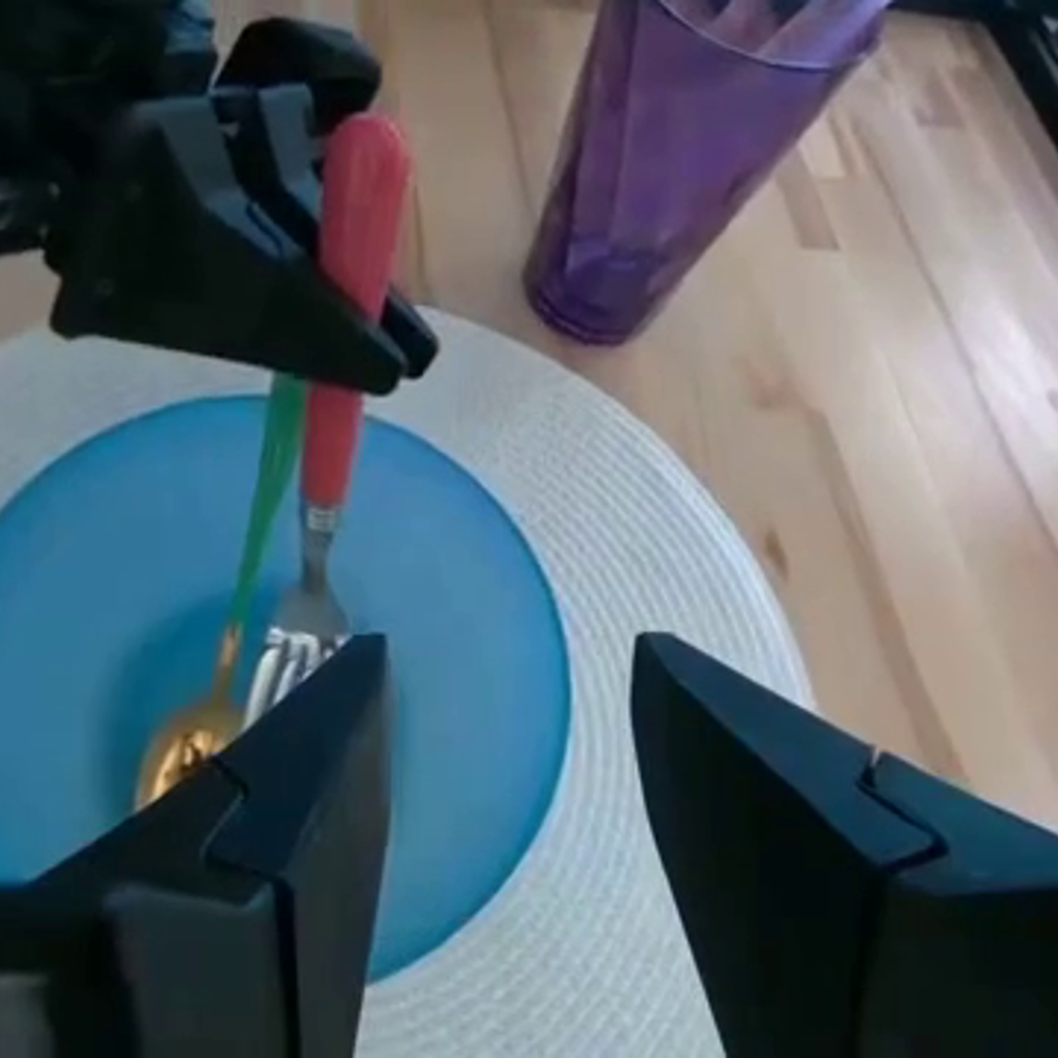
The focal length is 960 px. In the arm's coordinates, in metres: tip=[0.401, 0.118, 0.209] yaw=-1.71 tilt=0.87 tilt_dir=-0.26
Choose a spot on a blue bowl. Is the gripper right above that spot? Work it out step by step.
Blue bowl: at (89, 598)
Where the gripper would land: (373, 913)
Offset right in the image ~ -0.094 m
Offset up in the image ~ 0.083 m
Image right, in the arm's axes = (cos(yaw), sin(yaw)) = (cos(-1.71), sin(-1.71)) = (-0.139, -0.990)
Image up, in the arm's axes = (-sin(yaw), cos(yaw)) = (0.990, -0.139)
Move = offset right * image right + offset up * image up = -0.094 * (-0.139, -0.990) + 0.083 * (0.990, -0.139) = (0.095, 0.082) m
New position = tip + move = (0.401, 0.118) + (0.095, 0.082) = (0.496, 0.200) m
Distance to move = sqrt(0.095**2 + 0.082**2) = 0.125 m
Lined up (within 0.02 m)? 0.125 >= 0.02, so no
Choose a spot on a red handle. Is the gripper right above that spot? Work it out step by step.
Red handle: at (371, 166)
Where the gripper would land: (373, 913)
Offset right in the image ~ -0.020 m
Offset up in the image ~ 0.131 m
Image right, in the arm's axes = (cos(yaw), sin(yaw)) = (cos(-1.71), sin(-1.71)) = (-0.139, -0.990)
Image up, in the arm's axes = (-sin(yaw), cos(yaw)) = (0.990, -0.139)
Move = offset right * image right + offset up * image up = -0.020 * (-0.139, -0.990) + 0.131 * (0.990, -0.139) = (0.132, 0.002) m
New position = tip + move = (0.401, 0.118) + (0.132, 0.002) = (0.533, 0.120) m
Distance to move = sqrt(0.132**2 + 0.002**2) = 0.132 m
Lined up (within 0.02 m)? 0.132 >= 0.02, so no
